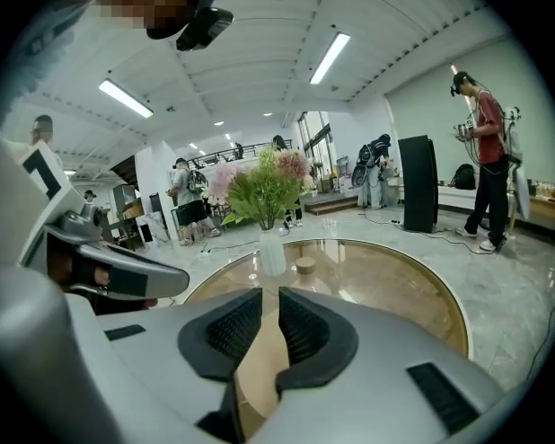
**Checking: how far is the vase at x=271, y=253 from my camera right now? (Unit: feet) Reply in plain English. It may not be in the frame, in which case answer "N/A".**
I'd say 1.1 ft.

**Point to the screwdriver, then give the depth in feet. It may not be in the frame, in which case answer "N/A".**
N/A

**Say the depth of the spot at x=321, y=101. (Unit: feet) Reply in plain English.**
Estimated at 9.1 ft.

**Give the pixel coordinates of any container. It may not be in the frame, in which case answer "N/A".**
x=304, y=265

